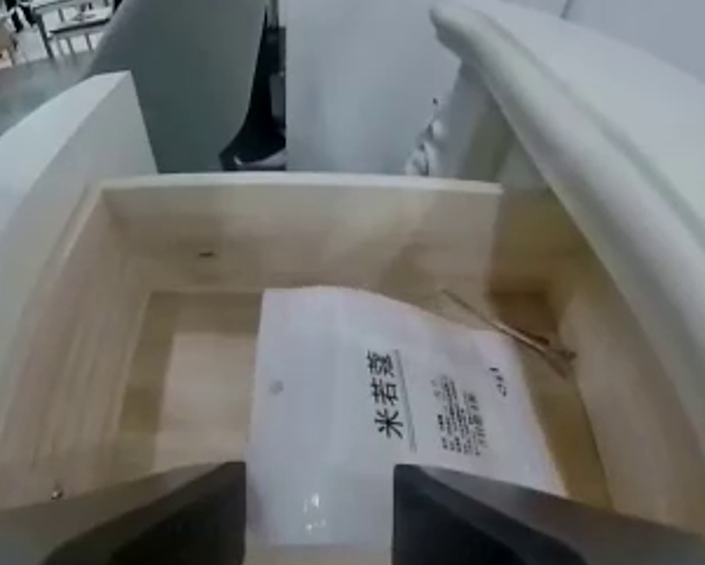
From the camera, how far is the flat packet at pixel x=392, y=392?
Approximately 16.9 centimeters.
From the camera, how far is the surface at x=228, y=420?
Approximately 15.5 centimeters.
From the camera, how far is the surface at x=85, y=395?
Approximately 11.6 centimeters.
